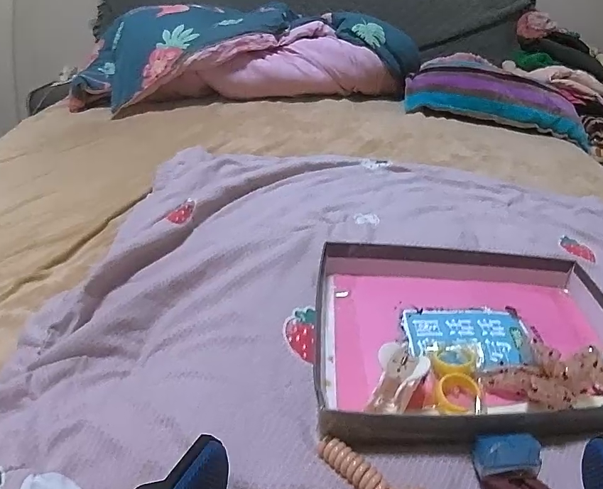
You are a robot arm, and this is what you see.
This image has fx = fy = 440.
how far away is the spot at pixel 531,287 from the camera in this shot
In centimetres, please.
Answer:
About 46.0 centimetres.
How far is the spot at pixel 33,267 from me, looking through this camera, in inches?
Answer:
Depth: 19.9 inches.
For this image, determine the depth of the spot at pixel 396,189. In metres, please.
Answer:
About 0.669 metres.
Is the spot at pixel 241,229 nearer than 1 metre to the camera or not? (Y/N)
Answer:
Y
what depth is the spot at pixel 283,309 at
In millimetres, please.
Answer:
Around 413 millimetres.
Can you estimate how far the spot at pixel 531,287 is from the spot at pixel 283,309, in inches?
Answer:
11.4 inches or so.
